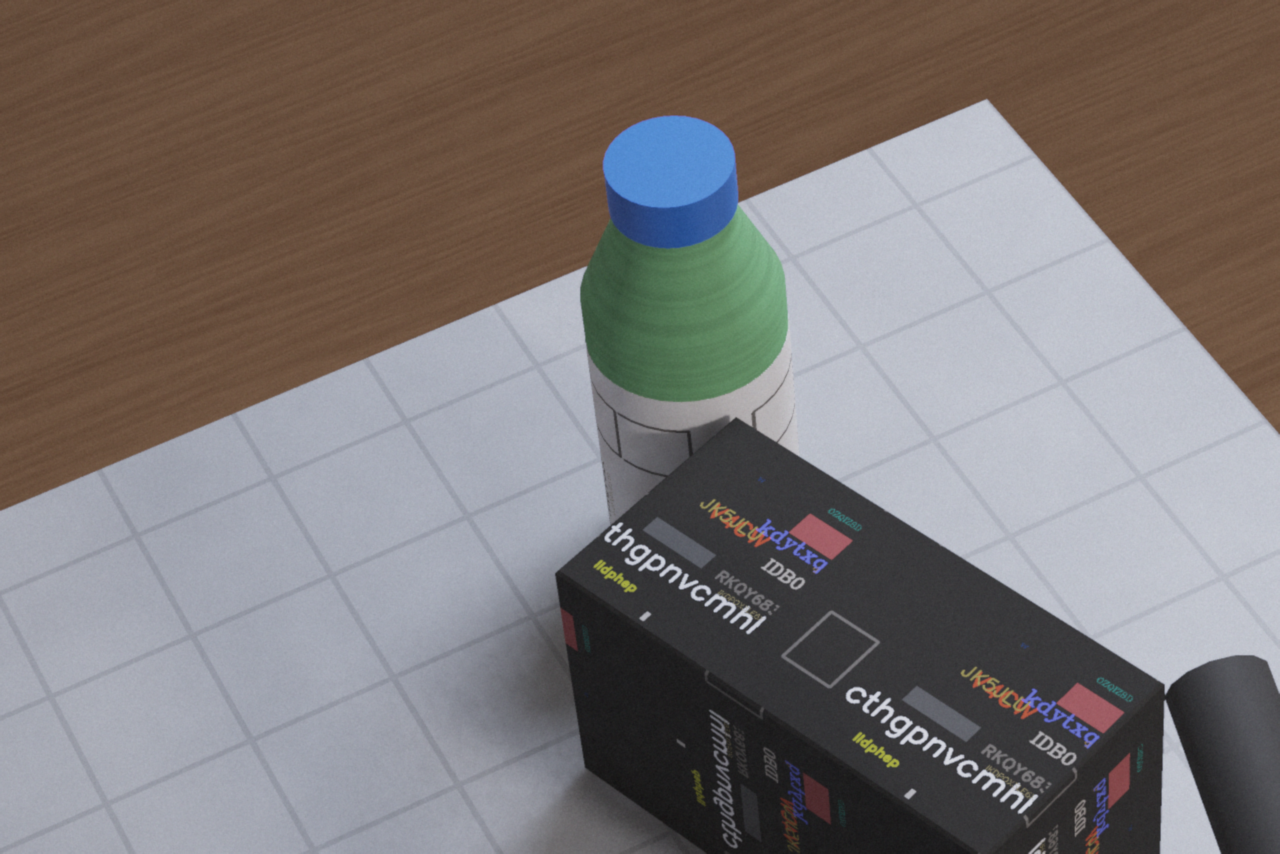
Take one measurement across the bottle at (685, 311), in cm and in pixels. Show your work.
True size ≈ 8.0 cm
Opposite edges: (659, 118), (703, 444)
Apparent size = √((703 − 659)² + (444 − 118)²) = 329 px
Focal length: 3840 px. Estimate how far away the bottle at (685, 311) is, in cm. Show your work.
Distance from the camera = focal length × true size / apparent size = 3840 × 8.0 / 329 = 93.4 cm
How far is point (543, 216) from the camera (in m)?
2.01
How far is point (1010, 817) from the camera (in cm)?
81.8
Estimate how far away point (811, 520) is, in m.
0.88
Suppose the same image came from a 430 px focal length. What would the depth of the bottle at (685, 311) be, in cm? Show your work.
Distance from the camera = focal length × true size / apparent size = 430 × 8.0 / 329 = 10.5 cm
